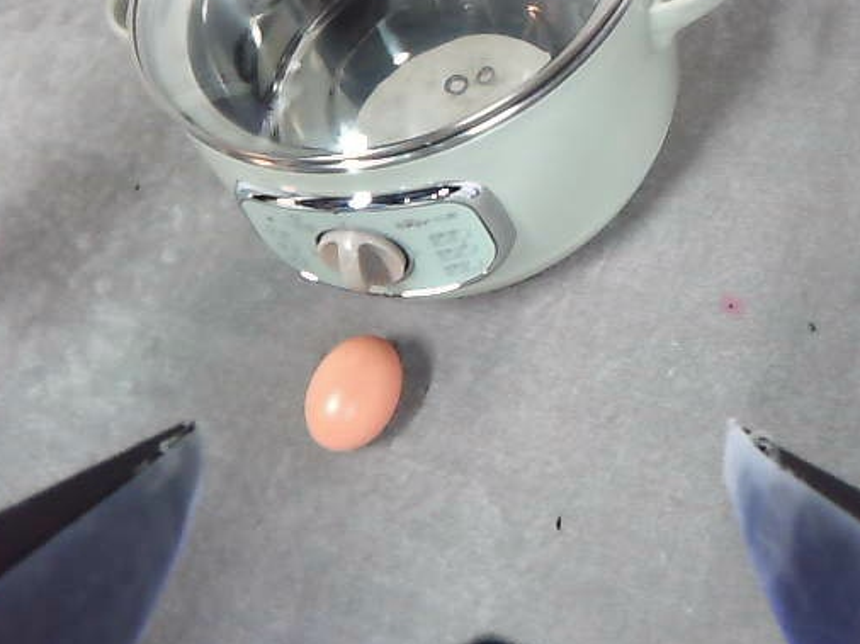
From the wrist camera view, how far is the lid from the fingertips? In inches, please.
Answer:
14.4 inches.
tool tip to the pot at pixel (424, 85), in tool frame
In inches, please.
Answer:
It needs 1.3 inches left, 1.0 inches up and 13.7 inches forward.
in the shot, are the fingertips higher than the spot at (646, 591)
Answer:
Yes.
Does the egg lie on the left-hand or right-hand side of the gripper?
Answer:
Hmm, left.
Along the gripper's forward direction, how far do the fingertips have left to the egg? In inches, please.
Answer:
8.0 inches or so.
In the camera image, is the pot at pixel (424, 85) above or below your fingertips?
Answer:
In the camera image, the pot at pixel (424, 85) is above the fingertips.
